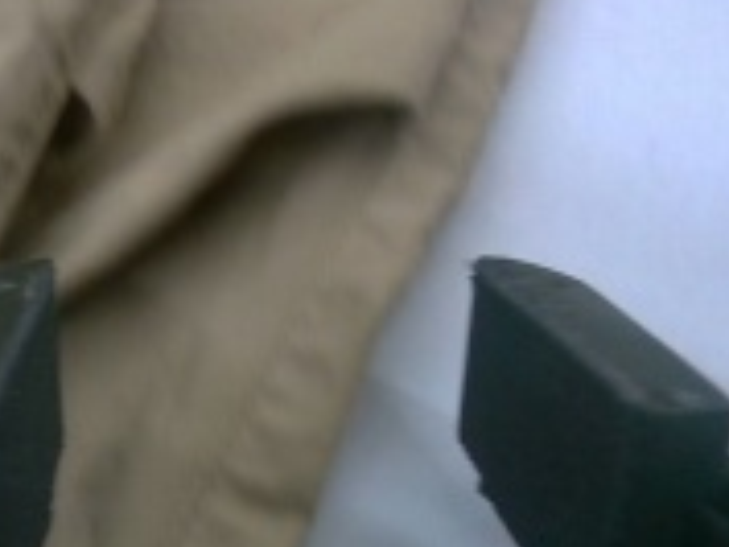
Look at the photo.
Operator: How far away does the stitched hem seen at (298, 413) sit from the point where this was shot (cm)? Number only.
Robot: 9.9
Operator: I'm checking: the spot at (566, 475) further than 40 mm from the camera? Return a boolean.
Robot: true
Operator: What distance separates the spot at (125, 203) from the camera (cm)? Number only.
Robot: 11.7
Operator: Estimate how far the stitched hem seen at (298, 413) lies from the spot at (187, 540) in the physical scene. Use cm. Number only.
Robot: 1.9
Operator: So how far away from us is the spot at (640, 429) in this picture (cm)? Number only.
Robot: 7.4
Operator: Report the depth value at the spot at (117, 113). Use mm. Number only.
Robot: 135
